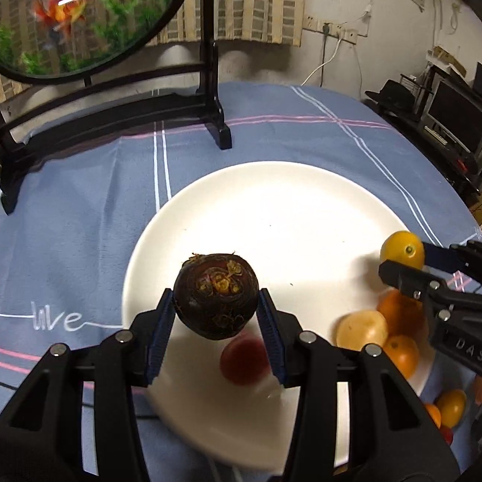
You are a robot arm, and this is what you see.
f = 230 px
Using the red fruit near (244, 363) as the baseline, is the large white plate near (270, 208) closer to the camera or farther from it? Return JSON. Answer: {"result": "farther"}
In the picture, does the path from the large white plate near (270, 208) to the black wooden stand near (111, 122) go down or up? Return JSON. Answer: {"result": "up"}
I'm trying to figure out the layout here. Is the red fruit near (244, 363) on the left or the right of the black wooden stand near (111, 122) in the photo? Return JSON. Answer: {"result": "right"}
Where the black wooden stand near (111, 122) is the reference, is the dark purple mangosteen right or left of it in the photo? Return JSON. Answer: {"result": "right"}
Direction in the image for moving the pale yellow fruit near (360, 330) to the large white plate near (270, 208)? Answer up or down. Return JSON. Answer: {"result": "up"}
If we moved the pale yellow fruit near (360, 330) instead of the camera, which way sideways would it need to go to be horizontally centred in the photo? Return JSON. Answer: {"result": "left"}
